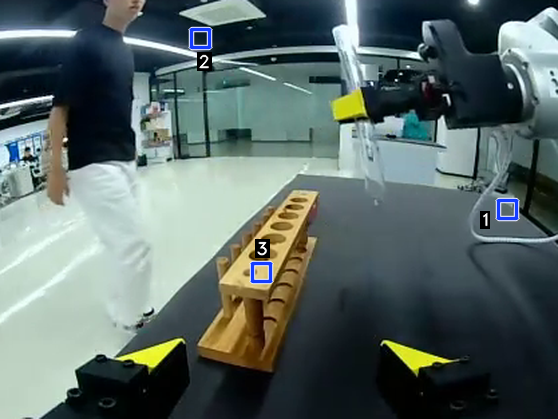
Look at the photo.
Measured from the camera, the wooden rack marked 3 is 21 cm away.
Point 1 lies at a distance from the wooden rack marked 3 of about 82 cm.
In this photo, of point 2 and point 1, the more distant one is point 2.
